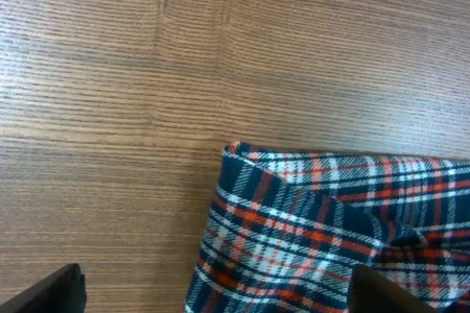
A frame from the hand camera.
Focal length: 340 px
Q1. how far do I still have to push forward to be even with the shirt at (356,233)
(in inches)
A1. ~3.3 in

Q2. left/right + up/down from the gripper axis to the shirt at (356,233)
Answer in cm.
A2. 7.8 cm to the right, then 4.8 cm down

